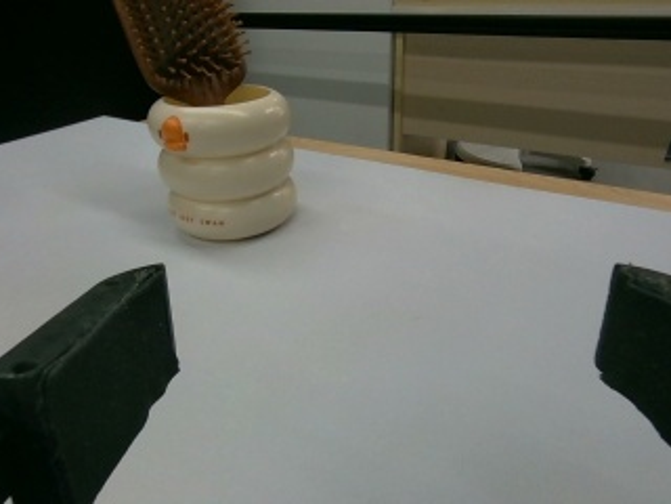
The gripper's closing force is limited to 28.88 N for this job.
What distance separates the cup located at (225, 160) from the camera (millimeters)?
315 mm

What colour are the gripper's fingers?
Very dark green or black

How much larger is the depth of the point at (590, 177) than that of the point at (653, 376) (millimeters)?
1844 mm

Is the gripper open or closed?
Open

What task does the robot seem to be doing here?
It seems to be putting a hairbrush into a holder or taking it out.

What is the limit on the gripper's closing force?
28.88 N

